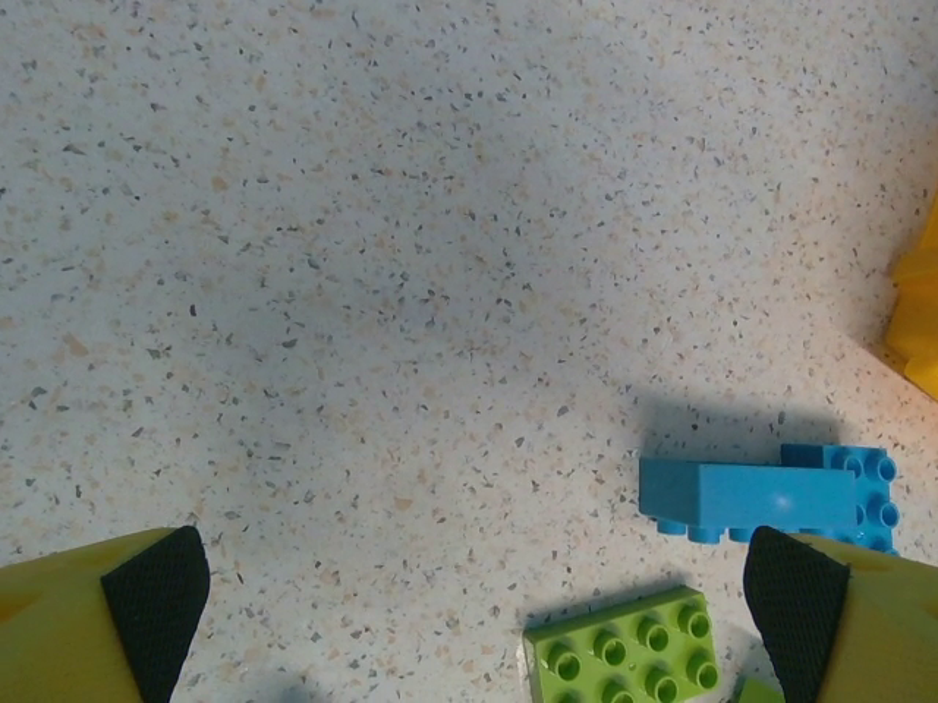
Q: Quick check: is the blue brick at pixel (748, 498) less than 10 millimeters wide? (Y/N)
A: N
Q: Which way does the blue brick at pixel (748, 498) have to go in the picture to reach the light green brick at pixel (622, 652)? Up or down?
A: down
